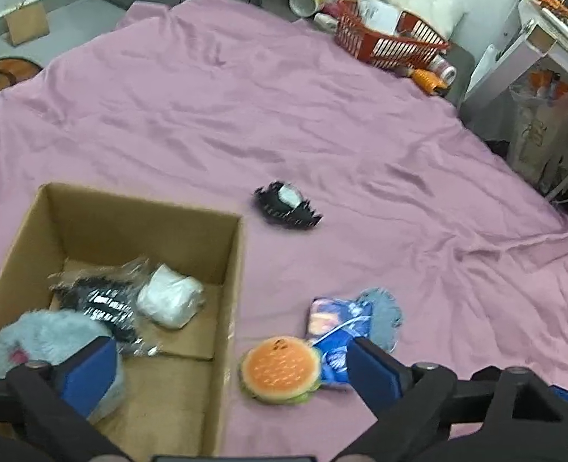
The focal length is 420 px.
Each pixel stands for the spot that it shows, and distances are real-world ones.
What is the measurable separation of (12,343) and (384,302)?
0.30 metres

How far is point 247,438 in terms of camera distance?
0.944ft

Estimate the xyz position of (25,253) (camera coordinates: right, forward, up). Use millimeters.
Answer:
(-178, 253, -15)

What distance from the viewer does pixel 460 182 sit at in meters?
0.54

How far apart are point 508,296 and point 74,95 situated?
570mm

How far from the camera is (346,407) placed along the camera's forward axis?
323mm

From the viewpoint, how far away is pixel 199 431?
0.906 ft

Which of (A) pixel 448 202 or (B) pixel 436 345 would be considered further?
(A) pixel 448 202

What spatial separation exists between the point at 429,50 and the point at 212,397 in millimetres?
698

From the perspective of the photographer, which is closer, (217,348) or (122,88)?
(217,348)

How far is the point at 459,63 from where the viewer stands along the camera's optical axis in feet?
2.96

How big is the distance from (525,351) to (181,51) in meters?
0.57

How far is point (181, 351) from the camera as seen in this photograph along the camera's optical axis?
30.9 centimetres

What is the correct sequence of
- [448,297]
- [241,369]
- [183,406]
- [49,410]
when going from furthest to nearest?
[448,297], [241,369], [183,406], [49,410]

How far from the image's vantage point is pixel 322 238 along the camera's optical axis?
16.55 inches

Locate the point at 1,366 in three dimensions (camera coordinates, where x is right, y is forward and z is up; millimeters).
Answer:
(-170, 205, -83)

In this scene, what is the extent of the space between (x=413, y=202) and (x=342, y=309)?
0.20m

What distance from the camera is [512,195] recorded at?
22.36 inches

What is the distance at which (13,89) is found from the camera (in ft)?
1.36

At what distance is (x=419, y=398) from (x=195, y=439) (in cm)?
23.8

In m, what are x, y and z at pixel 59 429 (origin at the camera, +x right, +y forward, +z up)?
(-0.040, 0.063, -0.037)

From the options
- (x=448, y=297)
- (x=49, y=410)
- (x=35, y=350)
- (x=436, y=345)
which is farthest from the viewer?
(x=448, y=297)

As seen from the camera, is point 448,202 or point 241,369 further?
point 448,202
